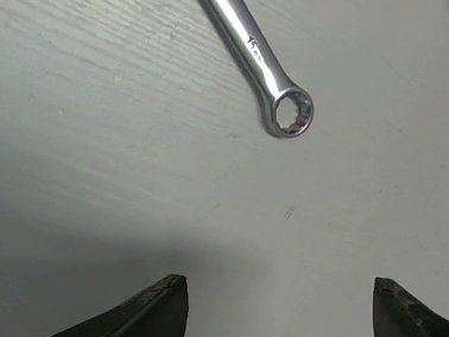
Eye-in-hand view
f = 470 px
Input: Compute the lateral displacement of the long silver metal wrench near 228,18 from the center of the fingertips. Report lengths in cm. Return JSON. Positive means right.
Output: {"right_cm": -2.2}
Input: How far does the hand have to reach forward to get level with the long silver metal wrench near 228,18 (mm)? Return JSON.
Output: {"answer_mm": 105}
